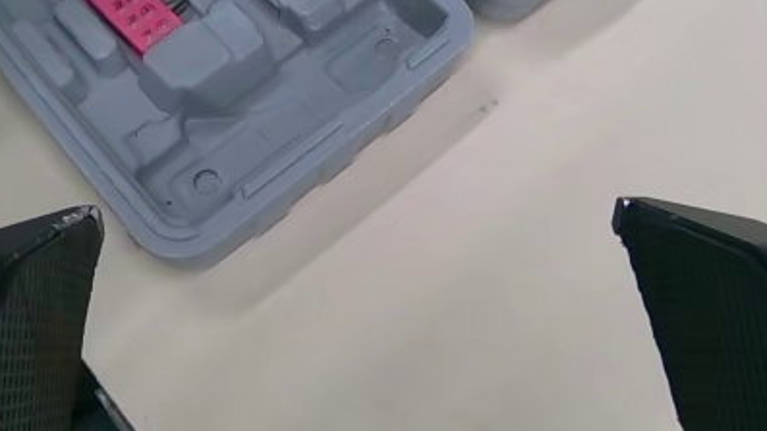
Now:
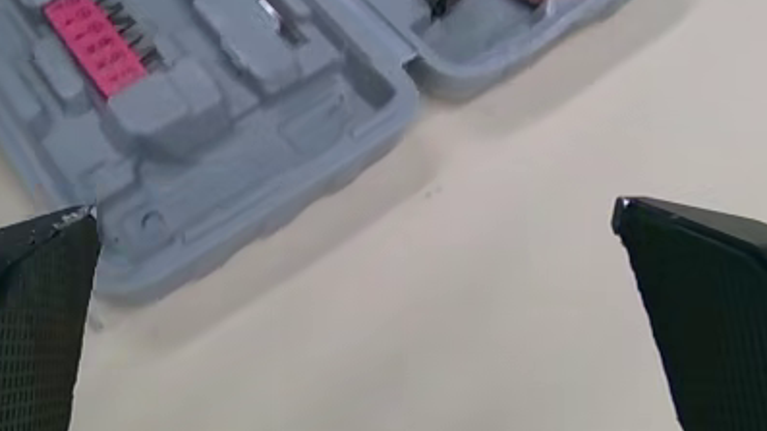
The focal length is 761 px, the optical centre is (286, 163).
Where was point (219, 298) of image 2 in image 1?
[284, 252]
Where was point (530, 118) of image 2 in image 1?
[590, 31]
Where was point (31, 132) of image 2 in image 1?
[67, 98]
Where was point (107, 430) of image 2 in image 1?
[185, 398]
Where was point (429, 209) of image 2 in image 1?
[495, 137]
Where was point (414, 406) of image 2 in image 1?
[503, 345]
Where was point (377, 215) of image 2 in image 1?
[440, 149]
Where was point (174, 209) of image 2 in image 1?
[227, 163]
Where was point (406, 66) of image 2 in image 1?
out of view
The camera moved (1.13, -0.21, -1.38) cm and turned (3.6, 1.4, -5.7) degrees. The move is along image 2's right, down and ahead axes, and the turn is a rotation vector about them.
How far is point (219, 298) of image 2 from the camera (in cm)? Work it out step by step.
Match in image 1: (284, 252)
Lens distortion: small
Without the rotation = (284, 252) rotated by (-3.6, -1.4, 5.7) degrees = (254, 299)
Shift in x = 254 - 219 = 35 px
Pixels from centre = 254 - 286 = -32 px
Depth = (focal length · move right - pixels from centre · move ahead) / shift = (761 · 1.13 - (-32) · (-1.38)) / 35 = (859.93 - 44.16) / 35 = 815.77 / 35 = 23.3 cm
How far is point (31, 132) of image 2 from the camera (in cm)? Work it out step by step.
Match in image 1: (67, 98)
Lens distortion: small
Without the rotation = (67, 98) rotated by (-3.6, -1.4, 5.7) degrees = (53, 123)
Shift in x = 53 - 31 = 22 px
Pixels from centre = 53 - 286 = -233 px
Depth = (focal length · move right - pixels from centre · move ahead) / shift = (761 · 1.13 - (-233) · (-1.38)) / 22 = (859.93 - 321.54) / 22 = 538.39 / 22 = 24.5 cm
